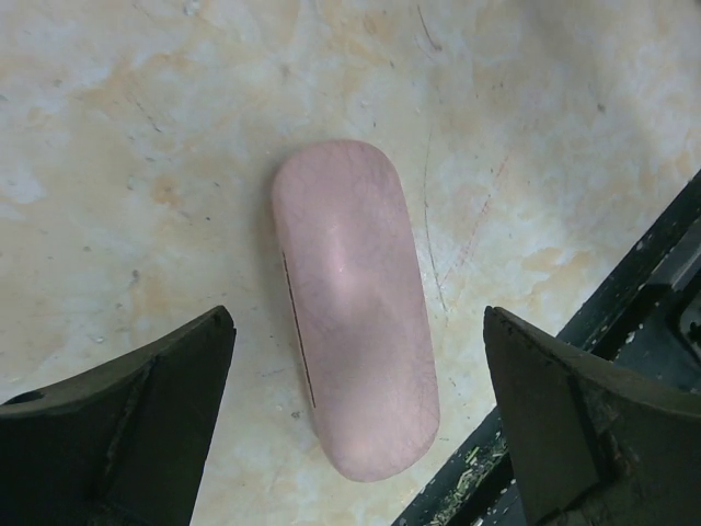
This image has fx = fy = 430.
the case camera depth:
18.5 centimetres
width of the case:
6.1 centimetres
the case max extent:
15.4 centimetres
